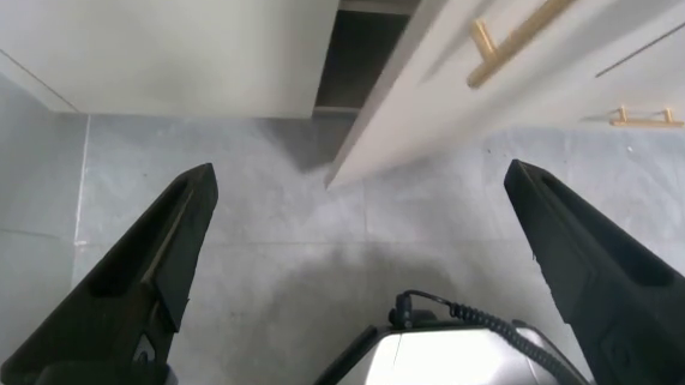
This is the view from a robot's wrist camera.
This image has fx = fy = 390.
camera range to the surface at (502, 283) (mm): 829
less depth (the surface at (4, 150) vs the surface at (492, 230)): surface at (4, 150)
camera-nearest of the surface at (103, 44) and the surface at (610, 166): surface at (103, 44)
the surface at (284, 226) depth from viewpoint (mm): 777
depth reading for the surface at (228, 176) (mm): 773
